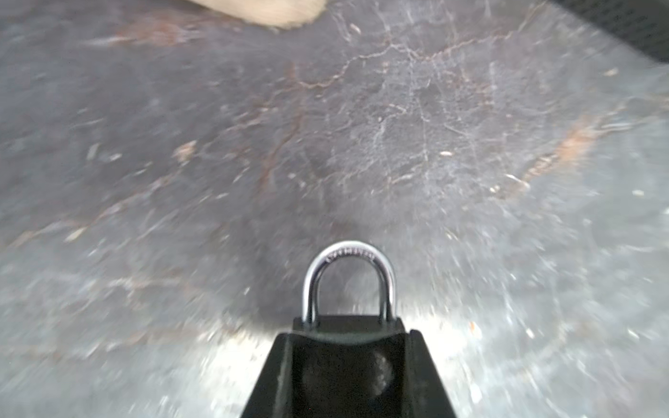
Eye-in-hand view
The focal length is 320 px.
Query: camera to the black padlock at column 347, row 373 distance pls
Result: 86 mm.
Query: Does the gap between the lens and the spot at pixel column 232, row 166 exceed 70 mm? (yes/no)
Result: Yes.
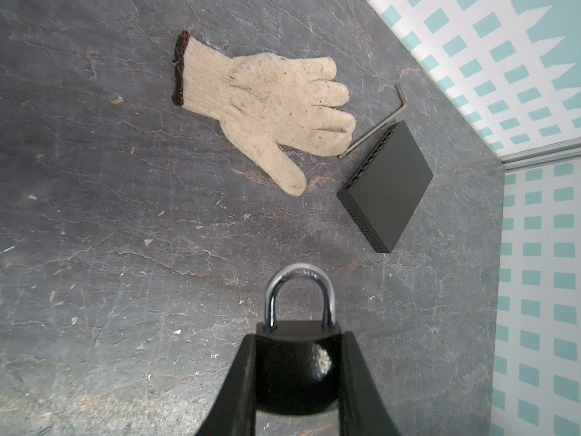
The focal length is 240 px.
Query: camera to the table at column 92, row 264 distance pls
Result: 187 mm.
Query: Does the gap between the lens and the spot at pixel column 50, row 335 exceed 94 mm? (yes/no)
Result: Yes.
